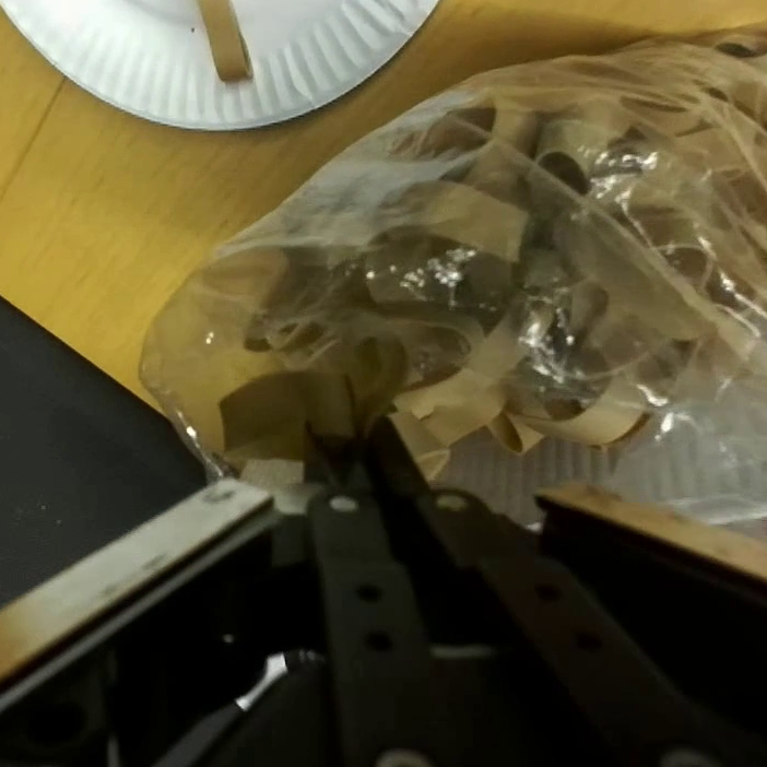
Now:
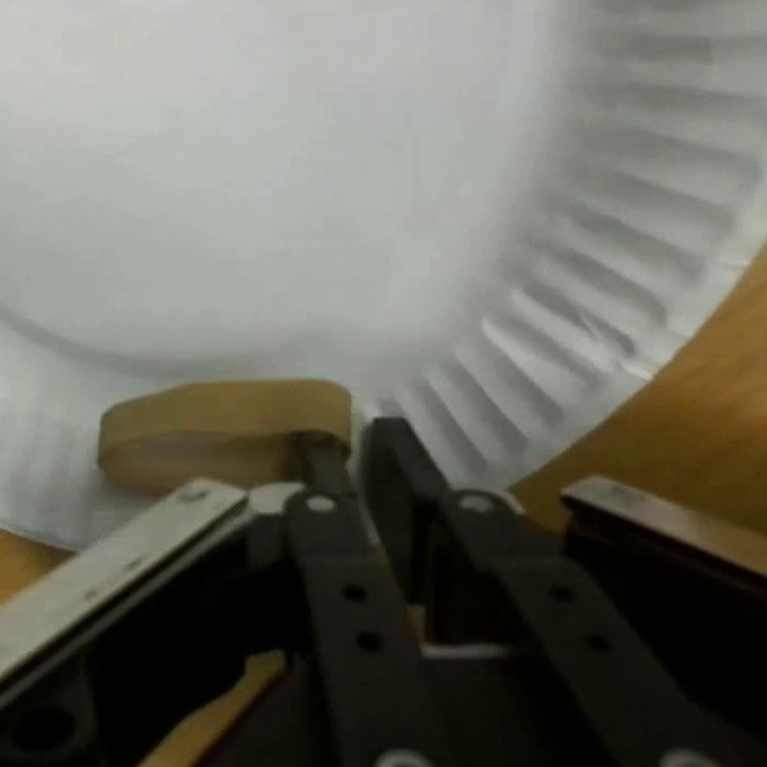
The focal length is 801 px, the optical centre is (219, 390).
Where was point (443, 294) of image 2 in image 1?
out of view
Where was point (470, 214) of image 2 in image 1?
out of view
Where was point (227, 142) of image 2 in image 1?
out of view
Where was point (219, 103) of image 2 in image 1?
out of view
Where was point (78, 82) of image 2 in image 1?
out of view
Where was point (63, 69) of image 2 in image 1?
out of view
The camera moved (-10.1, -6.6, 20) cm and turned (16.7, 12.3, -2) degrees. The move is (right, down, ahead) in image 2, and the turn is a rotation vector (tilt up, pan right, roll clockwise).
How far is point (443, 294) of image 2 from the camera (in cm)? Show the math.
In image 1: out of view, so can't triangulate
Depth by eye ≈ 16.8 cm
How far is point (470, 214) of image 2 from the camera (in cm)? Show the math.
In image 1: out of view, so can't triangulate
Depth by eye ≈ 16.1 cm
